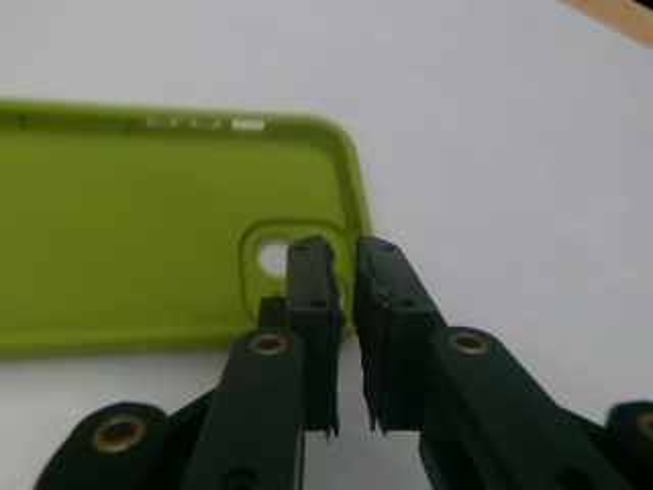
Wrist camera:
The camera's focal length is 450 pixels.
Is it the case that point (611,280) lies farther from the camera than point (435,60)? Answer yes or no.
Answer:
No
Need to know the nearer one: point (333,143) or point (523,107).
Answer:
Point (333,143)
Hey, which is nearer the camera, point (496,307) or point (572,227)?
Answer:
Point (496,307)
